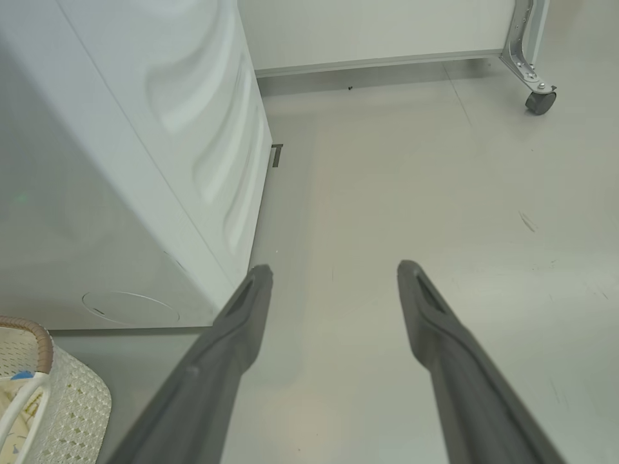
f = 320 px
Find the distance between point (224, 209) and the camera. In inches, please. The camera is 16.0 in from point (224, 209).
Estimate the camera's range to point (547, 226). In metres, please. 0.474 m from the camera.
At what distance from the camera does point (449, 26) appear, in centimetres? 68.1 cm, roughly.
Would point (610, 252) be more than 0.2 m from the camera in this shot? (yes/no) yes
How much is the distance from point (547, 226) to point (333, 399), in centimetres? It comes to 41.3 cm.
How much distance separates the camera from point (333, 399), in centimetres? Roughly 37.4 cm from the viewpoint.
